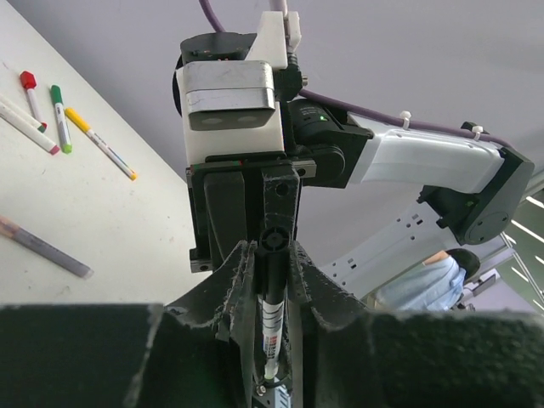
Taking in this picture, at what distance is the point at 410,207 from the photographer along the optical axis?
0.45 metres

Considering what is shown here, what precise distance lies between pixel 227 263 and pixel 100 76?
686mm

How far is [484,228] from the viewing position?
394mm

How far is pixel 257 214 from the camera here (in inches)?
7.88

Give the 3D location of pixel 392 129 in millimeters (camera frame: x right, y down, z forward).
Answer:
(113, -74, 314)

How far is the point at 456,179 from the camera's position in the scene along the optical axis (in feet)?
1.17

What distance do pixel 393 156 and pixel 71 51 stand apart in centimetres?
63.9

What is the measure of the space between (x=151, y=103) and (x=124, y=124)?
7.6 centimetres

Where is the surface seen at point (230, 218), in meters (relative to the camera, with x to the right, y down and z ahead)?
(-0.024, 0.006, 0.189)

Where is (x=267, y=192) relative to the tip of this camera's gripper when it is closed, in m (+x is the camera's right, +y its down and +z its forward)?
(-0.003, -0.026, 0.038)

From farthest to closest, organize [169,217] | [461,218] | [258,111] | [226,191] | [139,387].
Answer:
1. [169,217]
2. [461,218]
3. [226,191]
4. [258,111]
5. [139,387]

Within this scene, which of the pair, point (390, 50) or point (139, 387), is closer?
point (139, 387)

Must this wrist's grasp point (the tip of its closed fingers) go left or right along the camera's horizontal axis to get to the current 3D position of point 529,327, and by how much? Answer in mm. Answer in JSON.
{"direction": "right", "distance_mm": 25}

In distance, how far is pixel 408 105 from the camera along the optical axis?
67.8 cm

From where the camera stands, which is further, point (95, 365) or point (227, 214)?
point (227, 214)

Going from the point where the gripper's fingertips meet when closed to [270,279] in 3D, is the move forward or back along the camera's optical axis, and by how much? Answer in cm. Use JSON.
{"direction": "back", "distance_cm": 1.8}

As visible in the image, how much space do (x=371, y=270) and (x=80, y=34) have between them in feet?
2.20

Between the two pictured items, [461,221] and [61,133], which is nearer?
[461,221]

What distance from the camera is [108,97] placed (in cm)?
65.7

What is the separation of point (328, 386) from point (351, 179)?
268mm

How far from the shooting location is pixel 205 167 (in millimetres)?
189

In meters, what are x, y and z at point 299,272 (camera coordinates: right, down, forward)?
(0.008, 0.020, 0.101)

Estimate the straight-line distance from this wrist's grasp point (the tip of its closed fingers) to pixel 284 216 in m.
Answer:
0.05

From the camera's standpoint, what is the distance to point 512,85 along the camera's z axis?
25.94 inches

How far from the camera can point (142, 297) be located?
397 mm

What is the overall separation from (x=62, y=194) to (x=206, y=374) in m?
0.42

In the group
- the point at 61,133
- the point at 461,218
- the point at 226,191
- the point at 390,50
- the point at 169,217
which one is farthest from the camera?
the point at 390,50
